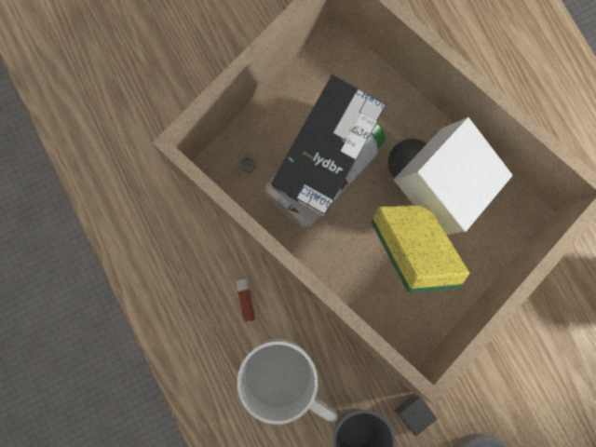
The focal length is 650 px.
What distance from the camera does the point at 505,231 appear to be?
81.0 cm

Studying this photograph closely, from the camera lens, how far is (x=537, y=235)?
791mm

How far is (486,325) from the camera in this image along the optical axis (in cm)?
67.6

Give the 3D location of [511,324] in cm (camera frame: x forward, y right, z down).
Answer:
(79.6, 26.0, 12.3)

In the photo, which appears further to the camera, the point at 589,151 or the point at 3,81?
the point at 3,81

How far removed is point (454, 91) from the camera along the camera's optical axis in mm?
761

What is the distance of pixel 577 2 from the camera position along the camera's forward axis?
1.805 metres

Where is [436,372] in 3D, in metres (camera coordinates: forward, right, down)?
(0.698, 0.147, 0.158)

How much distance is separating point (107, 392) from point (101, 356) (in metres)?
0.091

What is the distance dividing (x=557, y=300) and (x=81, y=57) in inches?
26.27

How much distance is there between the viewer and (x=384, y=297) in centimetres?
79.4

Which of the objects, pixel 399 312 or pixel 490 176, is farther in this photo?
pixel 399 312

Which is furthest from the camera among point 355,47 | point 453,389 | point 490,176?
point 355,47

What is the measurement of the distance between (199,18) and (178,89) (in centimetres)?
10.0

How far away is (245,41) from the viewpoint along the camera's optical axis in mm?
840

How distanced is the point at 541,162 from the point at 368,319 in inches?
10.65

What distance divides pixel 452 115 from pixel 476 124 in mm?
41

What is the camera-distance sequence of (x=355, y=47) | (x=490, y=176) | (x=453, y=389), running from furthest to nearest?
(x=355, y=47) → (x=453, y=389) → (x=490, y=176)

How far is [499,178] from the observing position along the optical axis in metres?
0.735

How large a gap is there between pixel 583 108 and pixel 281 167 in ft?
1.409

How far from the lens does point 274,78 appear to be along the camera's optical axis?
83.0 cm

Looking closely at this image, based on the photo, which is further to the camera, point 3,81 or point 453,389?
point 3,81

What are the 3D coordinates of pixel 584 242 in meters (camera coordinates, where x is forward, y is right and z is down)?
(0.813, 0.356, 0.024)
